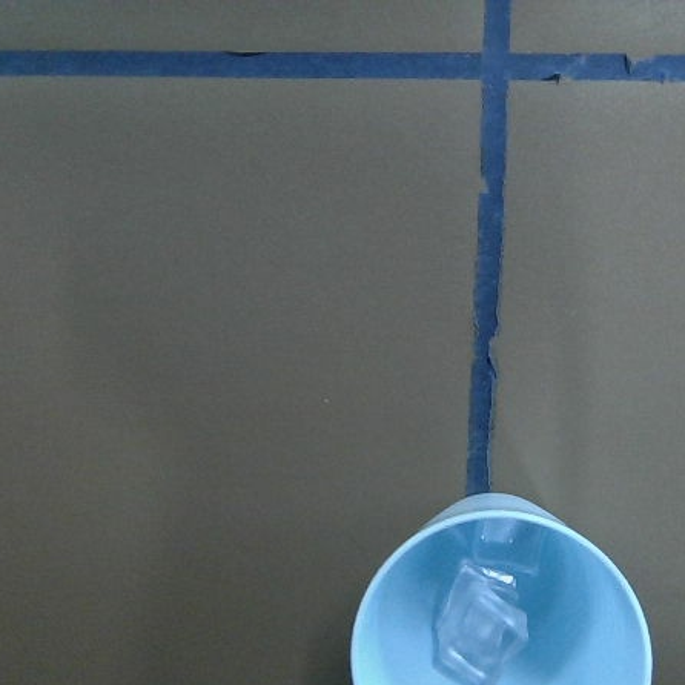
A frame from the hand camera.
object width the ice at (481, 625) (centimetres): 3
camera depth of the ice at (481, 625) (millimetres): 253
